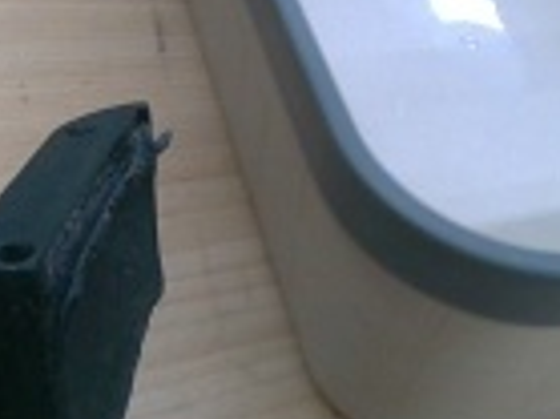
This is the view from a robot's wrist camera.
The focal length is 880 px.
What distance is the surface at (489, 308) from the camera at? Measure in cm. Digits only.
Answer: 14.0
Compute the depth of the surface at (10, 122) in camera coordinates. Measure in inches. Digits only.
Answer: 9.8
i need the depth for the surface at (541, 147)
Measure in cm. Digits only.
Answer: 26.9
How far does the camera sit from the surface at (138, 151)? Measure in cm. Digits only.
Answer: 9.4
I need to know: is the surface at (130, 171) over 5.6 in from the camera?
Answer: Nope.
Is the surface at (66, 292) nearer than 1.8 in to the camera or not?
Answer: Nope.
